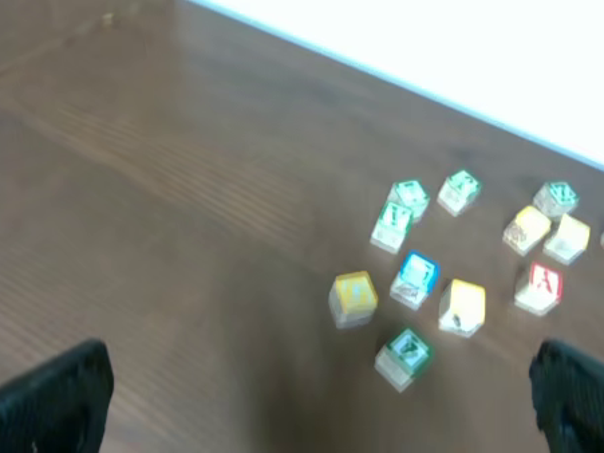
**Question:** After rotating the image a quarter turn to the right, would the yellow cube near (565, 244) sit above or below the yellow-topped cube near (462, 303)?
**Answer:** below

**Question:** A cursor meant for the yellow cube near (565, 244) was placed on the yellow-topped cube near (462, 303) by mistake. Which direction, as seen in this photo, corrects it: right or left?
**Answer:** right

